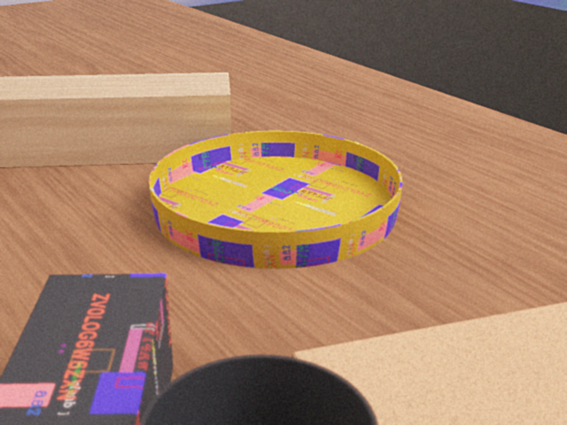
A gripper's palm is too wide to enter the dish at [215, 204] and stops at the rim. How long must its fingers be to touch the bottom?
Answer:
1.7 cm
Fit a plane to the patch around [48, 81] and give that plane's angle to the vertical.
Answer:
90°
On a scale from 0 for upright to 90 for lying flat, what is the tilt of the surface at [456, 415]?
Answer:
90°
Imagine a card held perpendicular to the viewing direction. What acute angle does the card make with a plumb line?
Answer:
26°
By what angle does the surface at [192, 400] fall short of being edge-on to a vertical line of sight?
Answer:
6°
